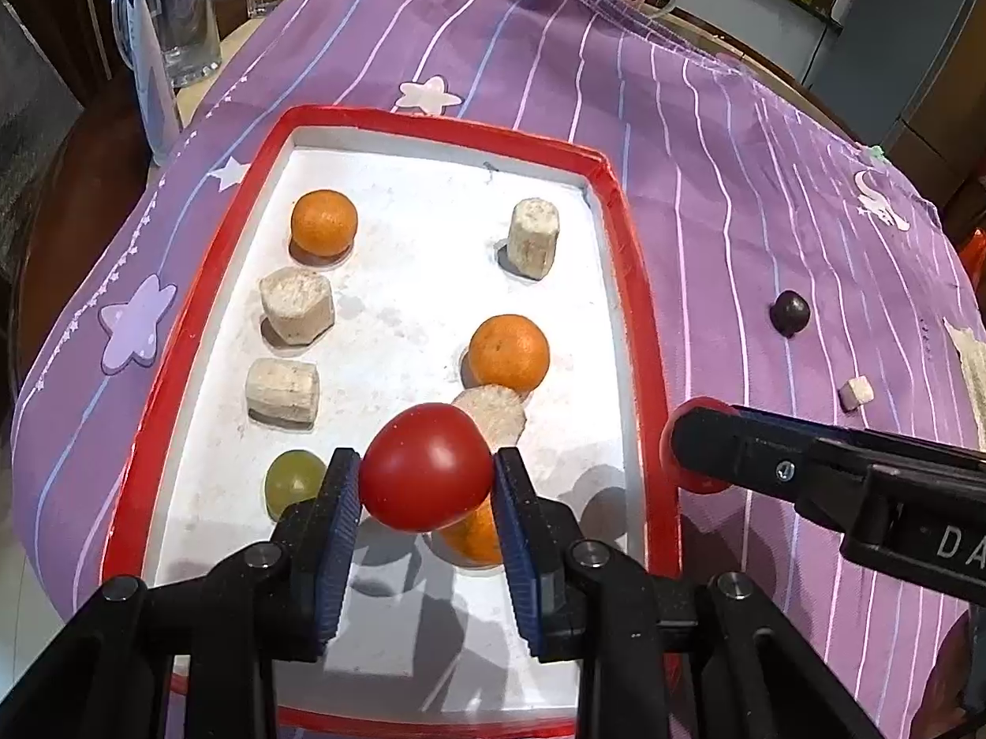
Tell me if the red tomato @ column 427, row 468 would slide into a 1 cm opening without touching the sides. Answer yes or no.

No

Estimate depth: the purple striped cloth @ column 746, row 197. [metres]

~0.329 m

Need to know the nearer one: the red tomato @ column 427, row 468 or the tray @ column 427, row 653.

The red tomato

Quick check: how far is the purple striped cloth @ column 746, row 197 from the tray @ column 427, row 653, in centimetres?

~39.6 cm

